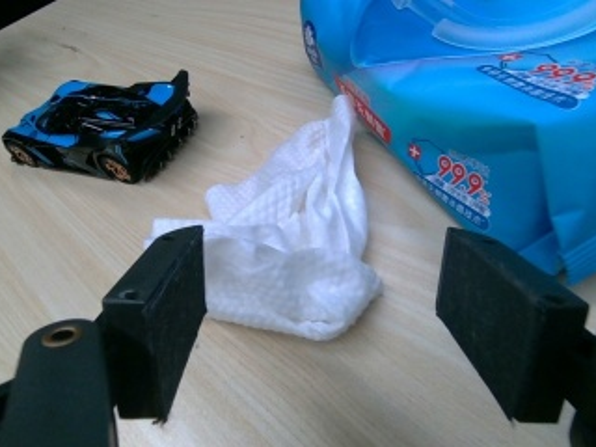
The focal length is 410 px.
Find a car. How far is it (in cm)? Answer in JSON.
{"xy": [107, 131], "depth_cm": 23.2}
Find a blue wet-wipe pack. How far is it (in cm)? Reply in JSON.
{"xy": [526, 118], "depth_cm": 11.6}
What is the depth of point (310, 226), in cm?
15.6
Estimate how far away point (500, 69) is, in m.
0.137
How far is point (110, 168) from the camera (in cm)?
23.4
